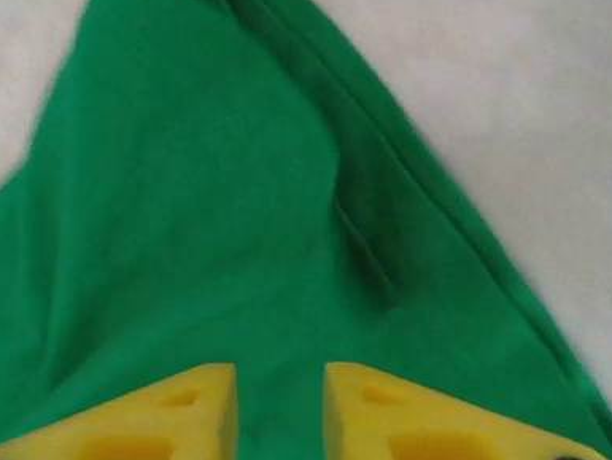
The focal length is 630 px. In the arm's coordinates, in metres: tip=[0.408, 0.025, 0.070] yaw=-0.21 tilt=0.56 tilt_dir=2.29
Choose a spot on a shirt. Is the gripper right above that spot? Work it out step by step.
Shirt: at (197, 142)
Spot straight below the gripper: (388, 281)
Offset right in the picture ≈ -0.049 m
Offset up in the picture ≈ 0.030 m
Picture right, in the arm's axes = (cos(yaw), sin(yaw)) = (cos(-0.21), sin(-0.21)) = (0.978, -0.208)
Picture up, in the arm's axes = (-sin(yaw), cos(yaw)) = (0.208, 0.978)
Move = offset right · picture right + offset up · picture up = -0.049 · (0.978, -0.208) + 0.030 · (0.208, 0.978) = (-0.042, 0.040) m
New position = tip + move = (0.408, 0.025) + (-0.042, 0.040) = (0.366, 0.065) m
Distance to move = √((-0.042)² + 0.040²) = 0.058 m
Lined up (within 0.02 m)? 0.058 ≥ 0.02, so no
